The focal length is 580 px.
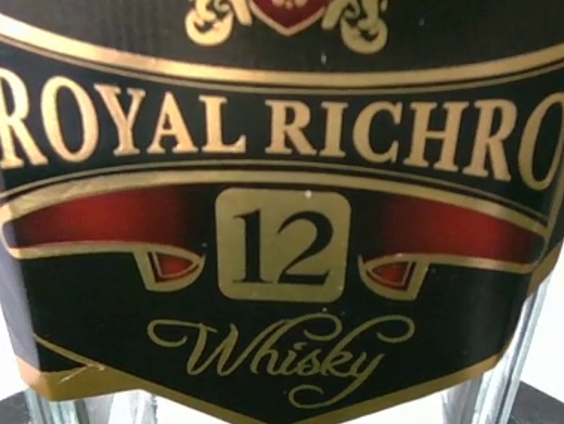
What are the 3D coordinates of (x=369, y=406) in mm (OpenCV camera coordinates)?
(11, 24, 70)

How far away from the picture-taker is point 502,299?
0.218 ft

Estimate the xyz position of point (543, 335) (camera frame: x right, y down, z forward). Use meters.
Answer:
(0.188, 0.088, 0.400)

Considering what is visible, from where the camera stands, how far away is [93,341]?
0.068 meters

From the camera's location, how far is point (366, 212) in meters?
0.061

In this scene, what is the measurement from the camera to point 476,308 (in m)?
0.066

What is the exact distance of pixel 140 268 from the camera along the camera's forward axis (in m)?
0.064

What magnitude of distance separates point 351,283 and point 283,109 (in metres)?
0.020

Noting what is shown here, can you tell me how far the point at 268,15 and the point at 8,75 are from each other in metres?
0.026

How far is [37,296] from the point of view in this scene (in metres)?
0.067

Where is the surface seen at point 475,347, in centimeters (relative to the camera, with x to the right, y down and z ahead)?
(2.3, 1.6, 6.8)

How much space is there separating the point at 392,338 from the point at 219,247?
0.023 meters

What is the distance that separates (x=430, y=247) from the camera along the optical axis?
0.062 m

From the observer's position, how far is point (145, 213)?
6.2cm

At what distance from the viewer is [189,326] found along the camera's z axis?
66 mm

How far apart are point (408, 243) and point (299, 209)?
12 millimetres

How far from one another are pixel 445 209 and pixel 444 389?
0.95 inches

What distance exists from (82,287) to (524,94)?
5.1 centimetres
